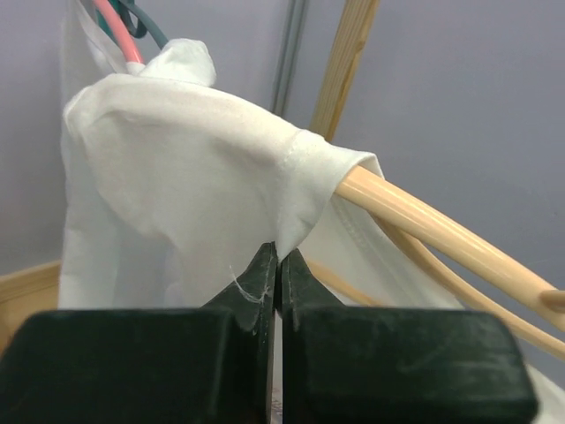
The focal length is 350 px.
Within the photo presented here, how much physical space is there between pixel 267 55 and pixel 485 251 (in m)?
0.74

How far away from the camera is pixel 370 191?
109 mm

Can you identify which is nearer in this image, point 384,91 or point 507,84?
point 507,84

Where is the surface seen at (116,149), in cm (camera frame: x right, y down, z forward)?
(-7.5, -2.9, 15.5)

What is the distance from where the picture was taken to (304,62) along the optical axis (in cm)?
76.4

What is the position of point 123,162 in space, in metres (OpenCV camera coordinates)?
(-0.073, -0.024, 0.158)

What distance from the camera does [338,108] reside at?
0.54 meters

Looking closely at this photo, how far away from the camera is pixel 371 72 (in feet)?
2.17

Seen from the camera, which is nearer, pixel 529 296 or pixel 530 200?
pixel 529 296

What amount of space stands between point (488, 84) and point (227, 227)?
0.55 m

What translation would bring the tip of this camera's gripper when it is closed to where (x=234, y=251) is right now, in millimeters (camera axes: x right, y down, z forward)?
(-20, 0, 8)

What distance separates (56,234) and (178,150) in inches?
24.93

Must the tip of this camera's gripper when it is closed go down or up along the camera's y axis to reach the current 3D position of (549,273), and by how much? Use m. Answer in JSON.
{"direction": "down", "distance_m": 0.081}

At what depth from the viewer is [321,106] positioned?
21.90 inches

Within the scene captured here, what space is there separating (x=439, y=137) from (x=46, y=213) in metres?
0.71

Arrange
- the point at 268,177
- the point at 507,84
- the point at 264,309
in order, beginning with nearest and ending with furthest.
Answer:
1. the point at 264,309
2. the point at 268,177
3. the point at 507,84

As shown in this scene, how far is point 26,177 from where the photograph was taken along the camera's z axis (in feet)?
1.80

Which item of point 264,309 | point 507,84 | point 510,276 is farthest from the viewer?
point 507,84

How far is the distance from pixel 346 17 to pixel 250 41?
0.28 metres

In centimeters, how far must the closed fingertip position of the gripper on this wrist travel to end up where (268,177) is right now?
3.7

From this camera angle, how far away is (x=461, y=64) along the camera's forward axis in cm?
54.7

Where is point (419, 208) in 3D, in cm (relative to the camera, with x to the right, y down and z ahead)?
(4.2, -0.1, 10.7)

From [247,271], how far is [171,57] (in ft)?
0.59

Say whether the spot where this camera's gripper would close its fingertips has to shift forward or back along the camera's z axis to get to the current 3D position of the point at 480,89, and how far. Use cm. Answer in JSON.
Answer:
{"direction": "forward", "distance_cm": 39.1}

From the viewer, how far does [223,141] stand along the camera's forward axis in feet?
0.44

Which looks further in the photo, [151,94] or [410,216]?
[151,94]

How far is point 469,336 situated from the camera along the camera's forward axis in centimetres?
3.3
